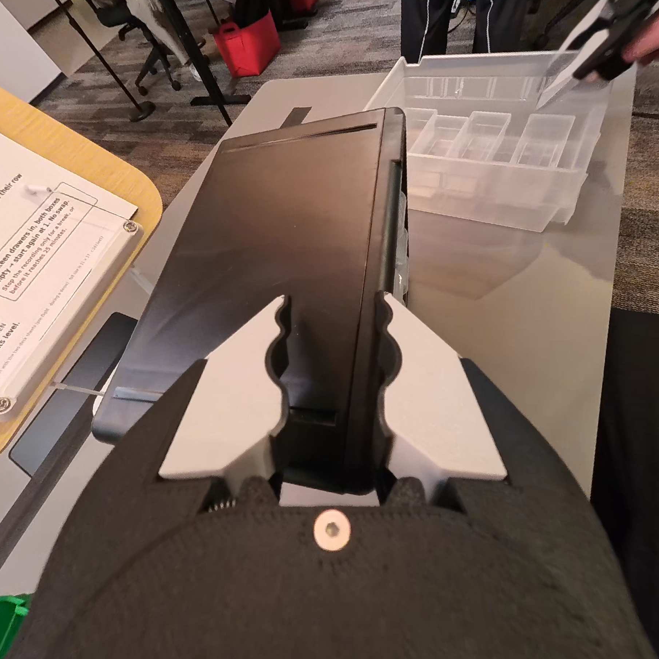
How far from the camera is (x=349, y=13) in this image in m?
2.379

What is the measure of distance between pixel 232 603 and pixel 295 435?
0.304ft

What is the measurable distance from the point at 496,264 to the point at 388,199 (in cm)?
26.8

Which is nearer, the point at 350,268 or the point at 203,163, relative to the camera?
the point at 350,268

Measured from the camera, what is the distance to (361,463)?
0.407 ft

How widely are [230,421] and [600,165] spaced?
1.891 ft

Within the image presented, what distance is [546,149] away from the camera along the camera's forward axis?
43.0cm

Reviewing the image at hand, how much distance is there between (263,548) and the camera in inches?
1.87

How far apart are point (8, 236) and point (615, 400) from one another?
0.613m

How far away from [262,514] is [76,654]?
26mm

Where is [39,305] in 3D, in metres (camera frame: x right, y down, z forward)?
(-0.267, -0.023, 0.275)

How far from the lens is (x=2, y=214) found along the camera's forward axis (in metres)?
0.275

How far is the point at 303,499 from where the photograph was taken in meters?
0.319

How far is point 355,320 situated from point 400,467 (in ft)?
0.291

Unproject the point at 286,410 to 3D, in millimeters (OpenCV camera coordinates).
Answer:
(-11, 21, 76)

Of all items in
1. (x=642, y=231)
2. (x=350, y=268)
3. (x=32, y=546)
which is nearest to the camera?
(x=350, y=268)

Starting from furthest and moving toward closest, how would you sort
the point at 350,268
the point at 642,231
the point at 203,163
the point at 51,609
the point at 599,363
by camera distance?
1. the point at 642,231
2. the point at 203,163
3. the point at 599,363
4. the point at 350,268
5. the point at 51,609

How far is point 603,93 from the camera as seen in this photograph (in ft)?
1.227

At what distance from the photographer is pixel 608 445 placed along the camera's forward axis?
11.31 inches

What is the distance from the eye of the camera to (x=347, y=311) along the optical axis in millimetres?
153

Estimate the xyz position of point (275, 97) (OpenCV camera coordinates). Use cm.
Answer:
(-12.9, -56.4, 70.7)

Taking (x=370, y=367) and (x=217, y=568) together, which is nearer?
(x=217, y=568)

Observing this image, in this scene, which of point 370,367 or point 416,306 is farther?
point 416,306
